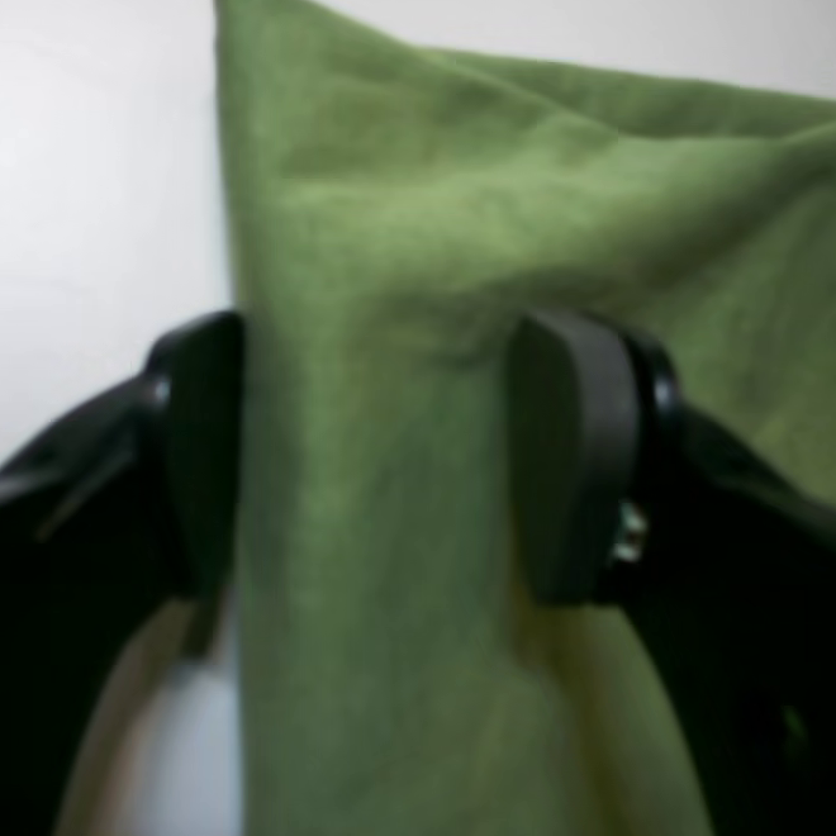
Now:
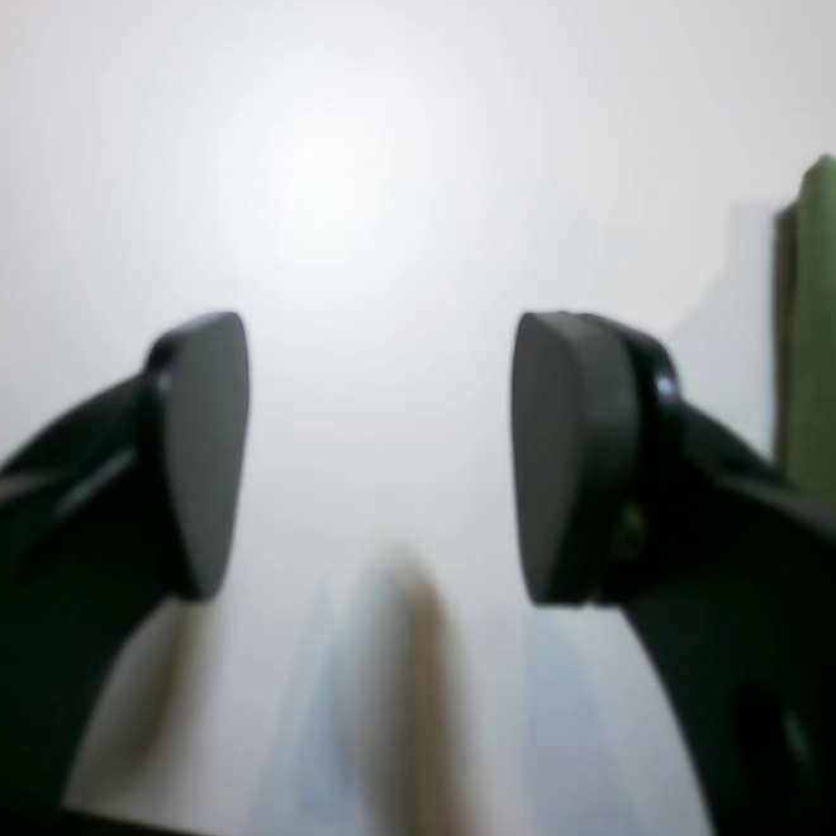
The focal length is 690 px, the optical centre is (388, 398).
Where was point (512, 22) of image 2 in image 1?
out of view
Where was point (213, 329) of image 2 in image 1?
on the gripper
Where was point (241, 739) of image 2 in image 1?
out of view
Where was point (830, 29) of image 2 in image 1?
out of view
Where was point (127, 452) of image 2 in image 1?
on the gripper
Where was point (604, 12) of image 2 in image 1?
out of view
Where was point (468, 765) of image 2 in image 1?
out of view
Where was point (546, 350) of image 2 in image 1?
on the gripper
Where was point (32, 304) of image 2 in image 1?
out of view
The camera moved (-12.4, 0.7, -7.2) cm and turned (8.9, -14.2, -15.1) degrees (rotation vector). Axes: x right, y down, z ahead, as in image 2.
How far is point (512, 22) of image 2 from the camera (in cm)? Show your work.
Match in image 1: out of view, so can't triangulate
Depth by eye ≈ 21.1 cm
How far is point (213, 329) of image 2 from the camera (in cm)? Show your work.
Match in image 1: it moves with the camera, so can't triangulate
Depth by eye ≈ 10.0 cm
